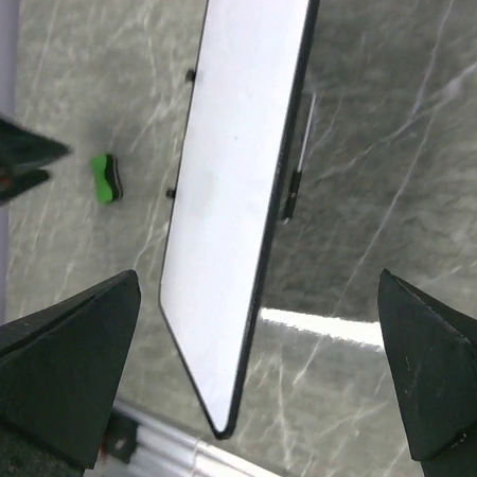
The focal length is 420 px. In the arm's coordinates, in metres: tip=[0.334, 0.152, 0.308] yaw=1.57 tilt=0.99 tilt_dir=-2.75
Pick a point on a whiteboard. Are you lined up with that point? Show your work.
Whiteboard: at (259, 21)
Where the gripper would land if lowered straight down: (424, 251)
Error right in the picture ~ -0.090 m
Error up in the picture ~ 0.180 m
Picture right, in the arm's axes = (cos(yaw), sin(yaw)) = (cos(1.57), sin(1.57)) = (0.001, 1.000)
Picture up, in the arm's axes = (-sin(yaw), cos(yaw)) = (-1.000, 0.001)
Move = error right * picture right + error up * picture up = -0.090 * (0.001, 1.000) + 0.180 * (-1.000, 0.001) = (-0.180, -0.090) m
Goal = tip + move = (0.334, 0.152) + (-0.180, -0.090) = (0.154, 0.062) m
Distance to move = sqrt((-0.180)**2 + (-0.090)**2) = 0.201 m
Lined up (within 0.02 m)? 0.201 >= 0.02, so no
